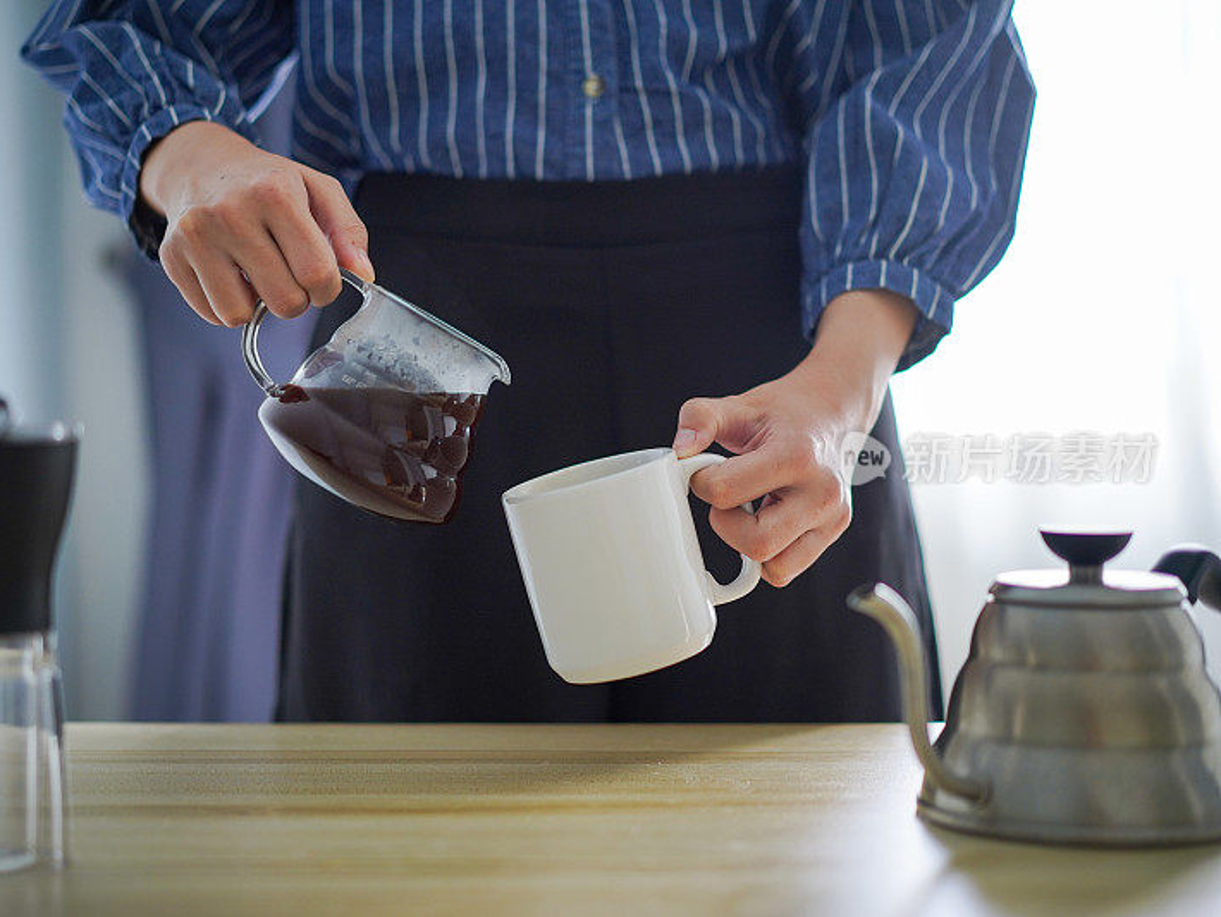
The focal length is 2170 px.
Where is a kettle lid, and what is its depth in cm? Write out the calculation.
Position in the image: (1087, 577)
Edges: (998, 577), (1177, 580)
Apparent size = √((1177 - 998)² + (580 - 577)²) = 179 px
Actual size ≈ 7.4 cm
Distance from the camera = focal length × actual size / apparent size = 2170 × 7.4 / 179 = 89.7 cm
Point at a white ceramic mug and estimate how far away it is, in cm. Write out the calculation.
Position in the image: (618, 563)
Edges: (587, 463), (652, 670)
Apparent size = √((652 - 587)² + (670 - 463)²) = 217 px
Actual size ≈ 9.6 cm
Distance from the camera = focal length × actual size / apparent size = 2170 × 9.6 / 217 = 96.0 cm
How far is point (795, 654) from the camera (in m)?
1.291
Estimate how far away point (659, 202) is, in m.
1.290
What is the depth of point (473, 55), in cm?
130.5
